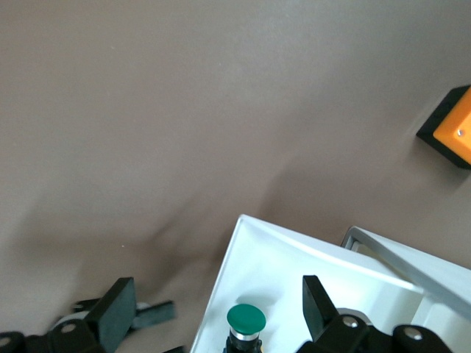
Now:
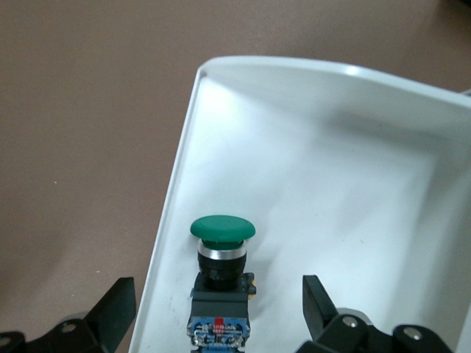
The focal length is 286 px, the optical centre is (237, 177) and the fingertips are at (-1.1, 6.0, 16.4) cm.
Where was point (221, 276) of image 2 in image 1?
[243, 348]
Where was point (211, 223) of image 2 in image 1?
[239, 315]
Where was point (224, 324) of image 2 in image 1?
out of view
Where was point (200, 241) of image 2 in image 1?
[231, 327]
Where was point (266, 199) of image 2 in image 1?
[273, 297]
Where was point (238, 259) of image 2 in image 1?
[254, 340]
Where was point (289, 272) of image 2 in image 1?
[284, 340]
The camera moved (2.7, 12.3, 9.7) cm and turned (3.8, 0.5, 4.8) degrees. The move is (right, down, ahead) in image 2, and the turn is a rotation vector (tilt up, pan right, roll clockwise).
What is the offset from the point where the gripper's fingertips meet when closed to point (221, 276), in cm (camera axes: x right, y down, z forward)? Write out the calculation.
Match in image 1: (243, 348)
Lens distortion: small
Corrected for the turn = (243, 348) rotated by (-3.8, -0.5, -4.8) degrees = (256, 374)
Shift in y = 374 - 276 = 98 px
Pixels from centre = 374 - 177 = 197 px
Depth = (focal length × move down - pixels from centre × move ahead) / shift = (286 × 12.3 - 197 × 9.7) / 98 = (3517.8 - 1910.9) / 98 = 1606.9 / 98 = 16.4 cm
Right of the camera = (x - centre x) × depth / focal length = (221 - 237) × 16.4 / 286 = -0.9 cm
Down from the camera = (y - centre y) × depth / focal length = (276 - 177) × 16.4 / 286 = 5.7 cm
From the fingertips = (right, down, depth) - fingertips = (-0.9, 5.7, 16.4) - (-1.1, 6.0, 16.4) = (0.2, -0.3, 0.0) cm
Between the fingers? yes
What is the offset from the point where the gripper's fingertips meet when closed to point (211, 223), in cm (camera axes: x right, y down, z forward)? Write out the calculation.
Match in image 1: (239, 315)
Lens distortion: small
Corrected for the turn = (239, 315) rotated by (-3.8, -0.5, -4.8) degrees = (249, 339)
Shift in y = 339 - 223 = 116 px
Pixels from centre = 339 - 177 = 162 px
Depth = (focal length × move down - pixels from centre × move ahead) / shift = (286 × 12.3 - 162 × 9.7) / 116 = (3517.8 - 1571.4) / 116 = 1946.4 / 116 = 16.8 cm
Right of the camera = (x - centre x) × depth / focal length = (211 - 237) × 16.8 / 286 = -1.5 cm
Down from the camera = (y - centre y) × depth / focal length = (223 - 177) × 16.8 / 286 = 2.7 cm
From the fingertips = (right, down, depth) - fingertips = (-1.5, 2.7, 16.8) - (-1.1, 6.0, 16.4) = (-0.4, -3.3, 0.4) cm
Between the fingers? no
